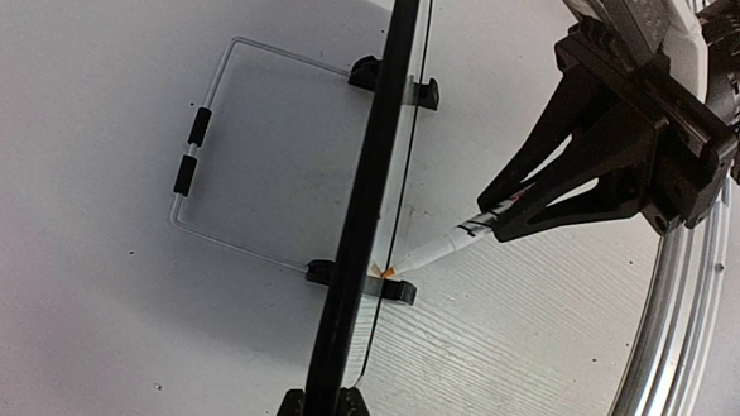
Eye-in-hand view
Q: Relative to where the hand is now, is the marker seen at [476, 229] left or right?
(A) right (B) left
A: (A)
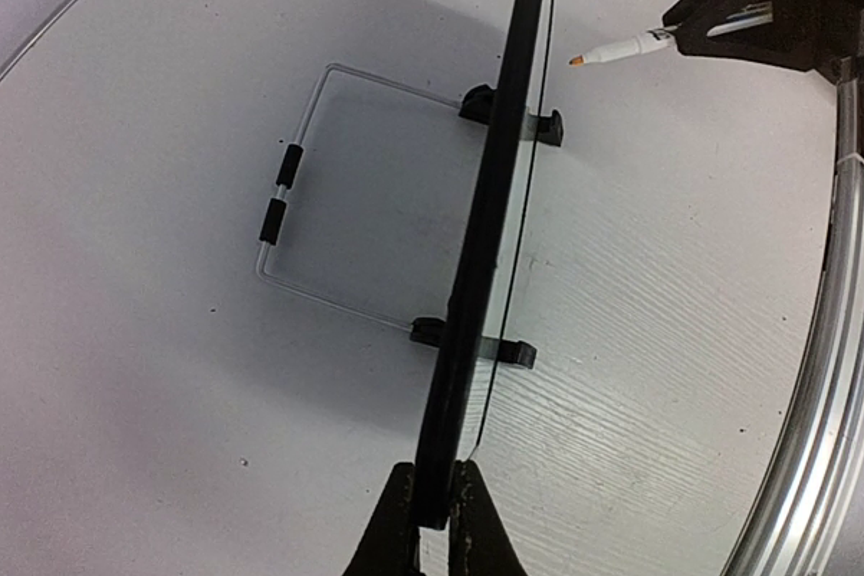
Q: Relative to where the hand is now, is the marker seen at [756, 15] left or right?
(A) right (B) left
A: (A)
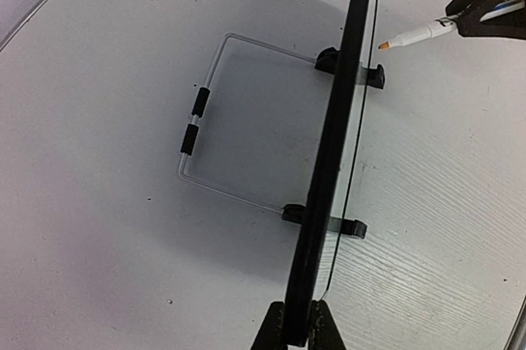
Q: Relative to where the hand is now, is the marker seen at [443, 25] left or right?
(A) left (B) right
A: (B)
